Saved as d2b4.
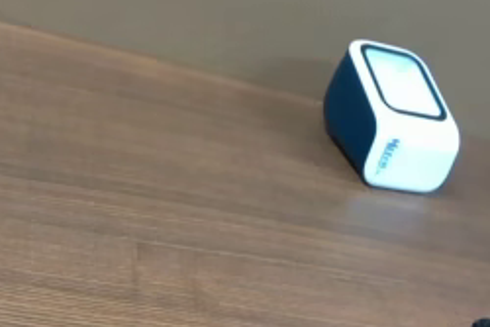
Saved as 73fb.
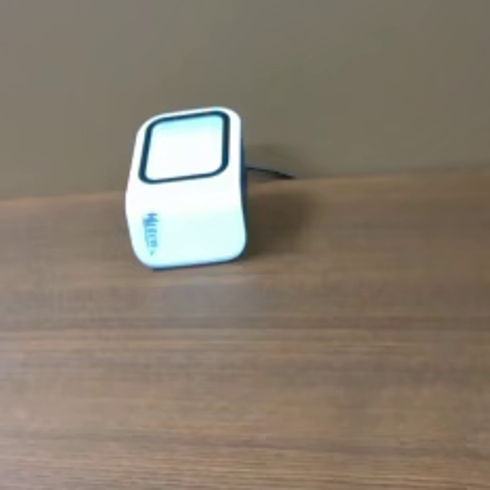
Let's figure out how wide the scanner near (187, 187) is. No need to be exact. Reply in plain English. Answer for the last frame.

90 millimetres, roughly.

